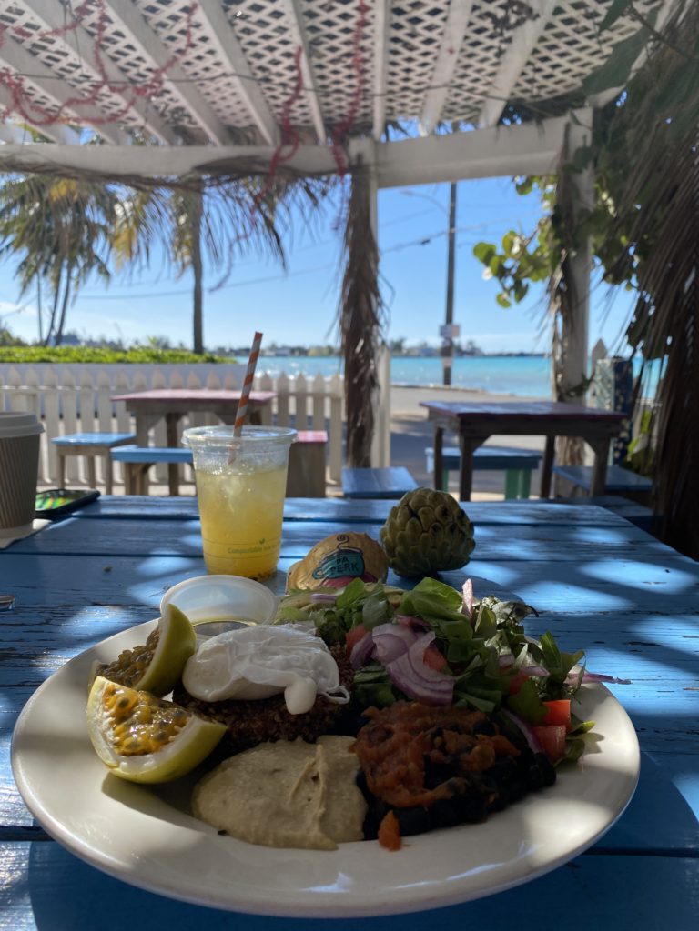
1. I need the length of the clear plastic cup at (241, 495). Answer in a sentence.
It's about 12 cm long.
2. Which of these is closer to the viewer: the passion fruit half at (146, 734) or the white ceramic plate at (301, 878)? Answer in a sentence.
The white ceramic plate is in front.
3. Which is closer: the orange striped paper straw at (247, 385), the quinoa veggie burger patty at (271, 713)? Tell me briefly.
The quinoa veggie burger patty, I think.
